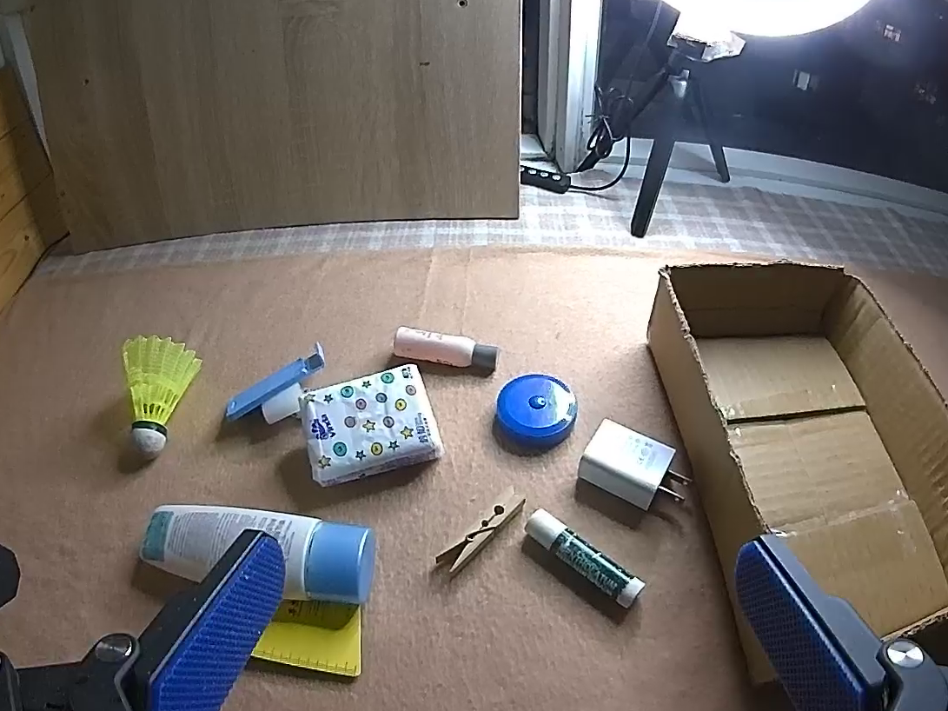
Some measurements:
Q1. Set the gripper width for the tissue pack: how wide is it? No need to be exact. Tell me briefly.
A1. roughly 8cm

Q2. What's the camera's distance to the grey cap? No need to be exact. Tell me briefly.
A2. Its depth is about 35cm.

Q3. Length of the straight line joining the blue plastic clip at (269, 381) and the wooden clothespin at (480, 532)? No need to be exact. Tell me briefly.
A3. Around 18cm.

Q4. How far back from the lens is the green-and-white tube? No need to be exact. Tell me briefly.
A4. Estimated at 26cm.

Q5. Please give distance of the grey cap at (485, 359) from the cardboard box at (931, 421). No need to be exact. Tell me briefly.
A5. Straight line: 31cm.

